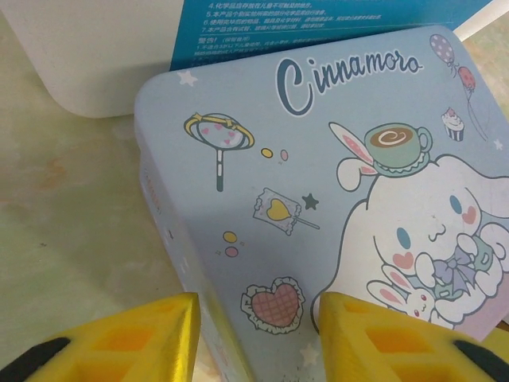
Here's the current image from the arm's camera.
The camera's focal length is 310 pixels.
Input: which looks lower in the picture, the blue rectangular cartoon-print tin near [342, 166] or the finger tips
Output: the finger tips
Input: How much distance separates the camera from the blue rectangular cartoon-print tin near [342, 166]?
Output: 11.3 cm
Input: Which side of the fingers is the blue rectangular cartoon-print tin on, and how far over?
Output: 3.0 cm right
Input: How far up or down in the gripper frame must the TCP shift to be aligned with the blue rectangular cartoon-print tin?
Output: 2.5 cm up
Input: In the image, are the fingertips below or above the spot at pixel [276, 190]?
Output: below
